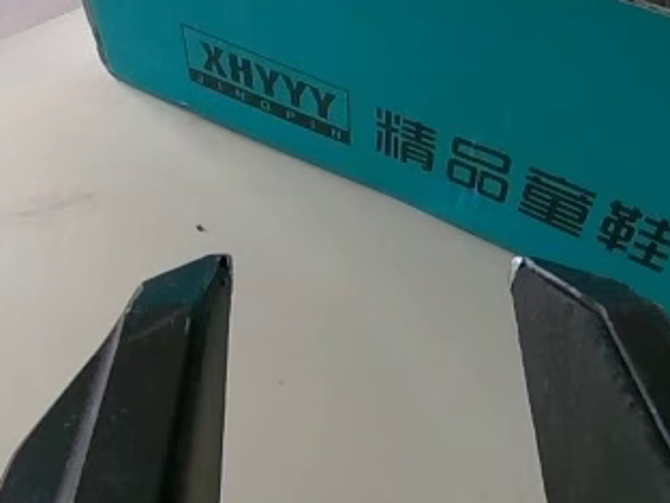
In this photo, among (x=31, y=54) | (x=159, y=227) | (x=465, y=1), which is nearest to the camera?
(x=465, y=1)

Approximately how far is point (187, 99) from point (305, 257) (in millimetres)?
66

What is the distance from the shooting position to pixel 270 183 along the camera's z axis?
0.245 m

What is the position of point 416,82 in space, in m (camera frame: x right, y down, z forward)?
(0.019, -0.040, 0.200)

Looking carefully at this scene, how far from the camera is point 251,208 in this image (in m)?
0.240

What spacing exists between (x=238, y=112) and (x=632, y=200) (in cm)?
11.4

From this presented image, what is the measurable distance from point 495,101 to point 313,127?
60 millimetres

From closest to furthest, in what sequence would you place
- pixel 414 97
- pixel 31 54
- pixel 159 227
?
pixel 414 97
pixel 159 227
pixel 31 54

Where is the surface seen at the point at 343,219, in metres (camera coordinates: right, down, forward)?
(0.002, -0.009, 0.238)

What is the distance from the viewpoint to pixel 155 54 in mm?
248

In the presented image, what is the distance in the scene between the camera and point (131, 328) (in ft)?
0.251

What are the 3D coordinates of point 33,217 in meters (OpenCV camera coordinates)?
(-0.088, -0.010, 0.240)

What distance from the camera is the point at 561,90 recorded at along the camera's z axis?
0.593 feet

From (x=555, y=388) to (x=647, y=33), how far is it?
0.321ft

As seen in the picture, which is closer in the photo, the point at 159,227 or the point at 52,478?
the point at 52,478

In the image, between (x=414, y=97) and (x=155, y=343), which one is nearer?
(x=155, y=343)

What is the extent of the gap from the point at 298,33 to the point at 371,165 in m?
0.044

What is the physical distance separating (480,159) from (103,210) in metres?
0.108

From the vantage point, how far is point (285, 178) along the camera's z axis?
0.246m

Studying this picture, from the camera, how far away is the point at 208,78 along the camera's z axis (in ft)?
0.794

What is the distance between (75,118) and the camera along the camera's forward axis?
26.1cm

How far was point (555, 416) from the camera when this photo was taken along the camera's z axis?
8.9 centimetres

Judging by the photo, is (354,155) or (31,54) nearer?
(354,155)
